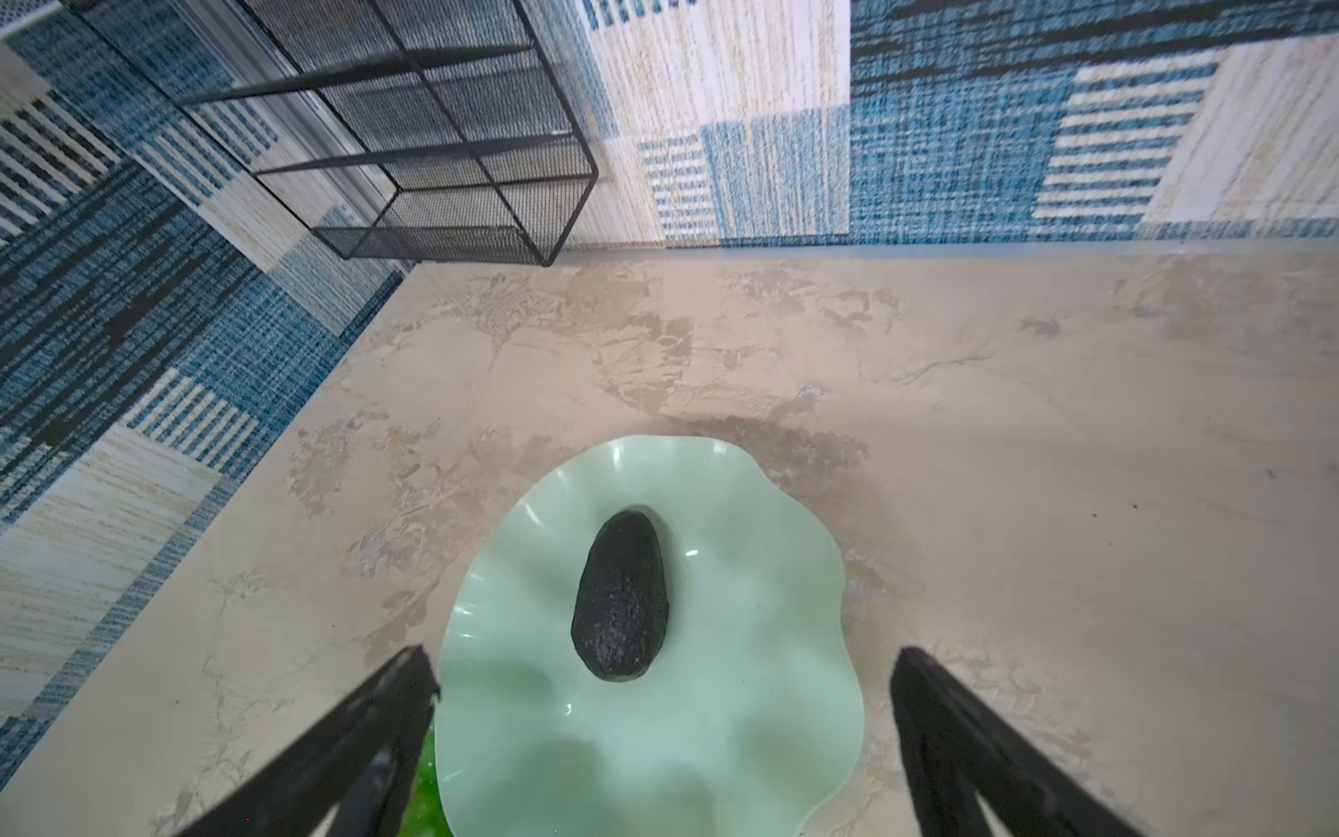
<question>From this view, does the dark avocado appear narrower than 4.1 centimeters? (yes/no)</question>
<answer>no</answer>
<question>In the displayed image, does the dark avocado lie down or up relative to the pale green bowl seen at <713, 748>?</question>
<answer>up</answer>
